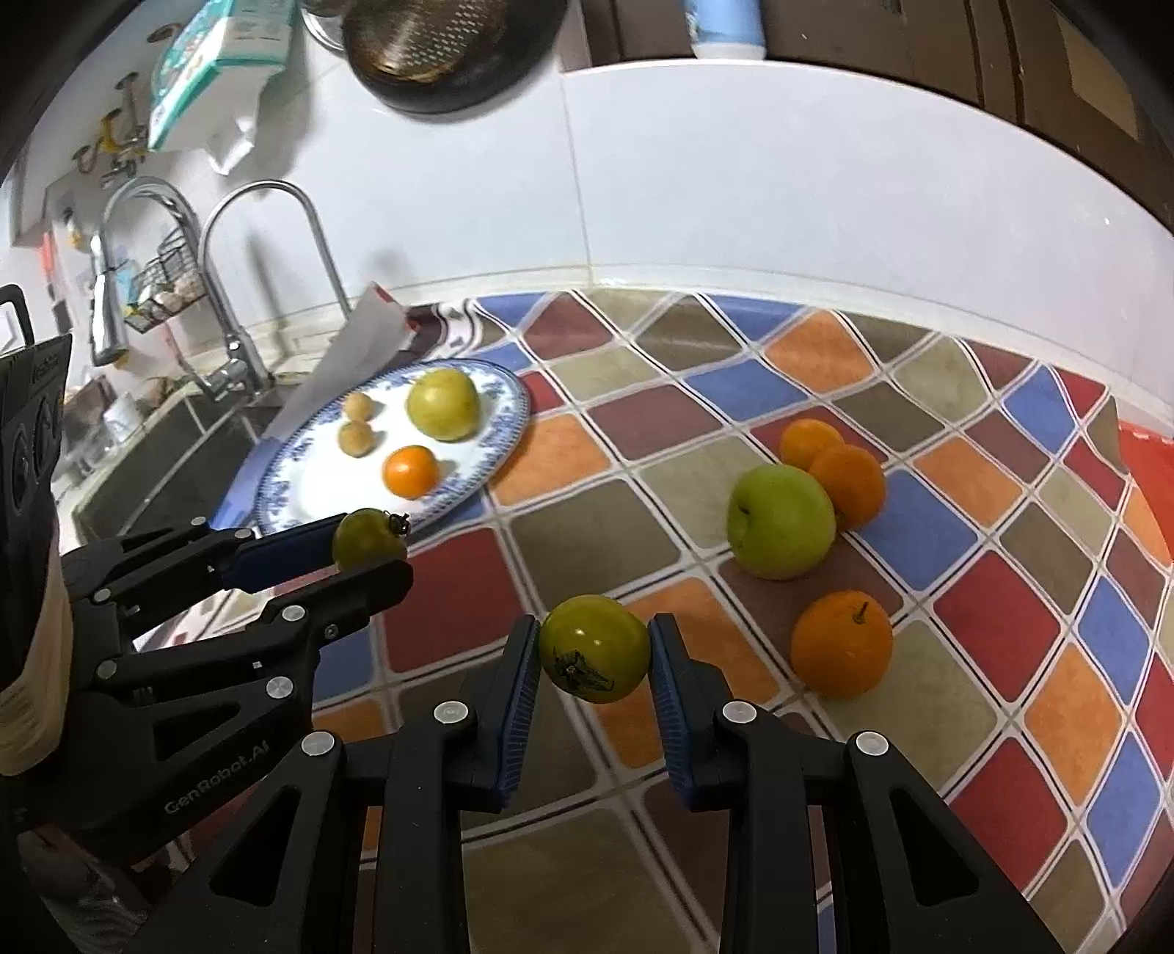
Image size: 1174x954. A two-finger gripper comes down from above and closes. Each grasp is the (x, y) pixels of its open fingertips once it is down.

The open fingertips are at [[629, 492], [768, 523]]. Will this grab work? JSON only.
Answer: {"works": false, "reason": "finger_hits_object"}

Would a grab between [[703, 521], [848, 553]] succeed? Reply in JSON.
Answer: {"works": true}

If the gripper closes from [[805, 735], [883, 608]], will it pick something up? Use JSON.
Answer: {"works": true}

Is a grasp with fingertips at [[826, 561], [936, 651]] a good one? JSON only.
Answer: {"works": false, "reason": "misses"}

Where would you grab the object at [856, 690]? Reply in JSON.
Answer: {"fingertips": [[777, 605], [891, 712]]}

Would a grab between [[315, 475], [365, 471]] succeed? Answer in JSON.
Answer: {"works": false, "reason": "misses"}

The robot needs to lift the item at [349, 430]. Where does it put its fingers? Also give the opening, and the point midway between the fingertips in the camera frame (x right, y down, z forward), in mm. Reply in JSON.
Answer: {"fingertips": [[334, 448], [383, 444]], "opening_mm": 50, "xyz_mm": [-177, -43, 305]}

